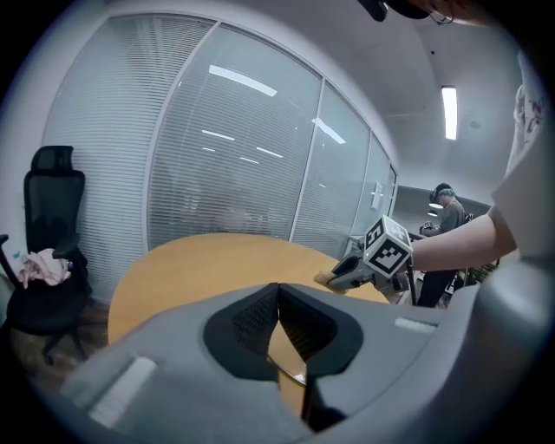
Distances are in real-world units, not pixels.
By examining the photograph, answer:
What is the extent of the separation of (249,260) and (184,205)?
54.9 cm

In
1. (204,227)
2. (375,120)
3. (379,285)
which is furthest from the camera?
(375,120)

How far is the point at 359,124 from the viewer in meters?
1.337

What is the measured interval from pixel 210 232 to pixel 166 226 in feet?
0.942

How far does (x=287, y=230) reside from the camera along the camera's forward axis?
1.144m

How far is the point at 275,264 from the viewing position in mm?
576

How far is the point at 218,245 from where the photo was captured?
62.3cm

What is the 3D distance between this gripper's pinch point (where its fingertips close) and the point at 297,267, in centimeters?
51.5

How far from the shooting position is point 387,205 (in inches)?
97.40

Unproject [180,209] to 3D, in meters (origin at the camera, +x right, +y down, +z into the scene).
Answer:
(-0.600, -0.060, 0.708)

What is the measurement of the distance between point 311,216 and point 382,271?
107.0cm

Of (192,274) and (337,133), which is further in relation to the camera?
(337,133)

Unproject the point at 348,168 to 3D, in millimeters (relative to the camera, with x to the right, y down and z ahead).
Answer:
(830, -590, 1366)

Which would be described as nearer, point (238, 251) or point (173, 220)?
point (238, 251)

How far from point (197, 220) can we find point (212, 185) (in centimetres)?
25.2

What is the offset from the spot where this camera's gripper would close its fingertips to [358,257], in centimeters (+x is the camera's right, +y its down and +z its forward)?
(17.5, 3.3, 15.1)

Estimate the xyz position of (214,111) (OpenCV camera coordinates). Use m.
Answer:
(-0.393, -0.680, 0.640)

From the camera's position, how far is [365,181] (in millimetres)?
1647

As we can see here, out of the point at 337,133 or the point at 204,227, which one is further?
the point at 337,133

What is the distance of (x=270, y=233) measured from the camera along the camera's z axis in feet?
3.507

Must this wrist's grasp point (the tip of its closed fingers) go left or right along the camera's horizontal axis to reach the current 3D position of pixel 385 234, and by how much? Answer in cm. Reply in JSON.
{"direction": "right", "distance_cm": 16.0}

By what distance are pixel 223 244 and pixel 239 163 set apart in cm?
53.4

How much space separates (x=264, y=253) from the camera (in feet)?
2.174

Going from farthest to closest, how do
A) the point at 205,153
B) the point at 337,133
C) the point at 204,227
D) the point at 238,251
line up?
the point at 337,133
the point at 204,227
the point at 205,153
the point at 238,251

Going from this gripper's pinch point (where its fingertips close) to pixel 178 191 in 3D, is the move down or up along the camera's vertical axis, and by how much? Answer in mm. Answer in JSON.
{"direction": "up", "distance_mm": 223}

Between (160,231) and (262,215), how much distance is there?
712 millimetres

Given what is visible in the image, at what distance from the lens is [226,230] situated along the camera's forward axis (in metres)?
0.884
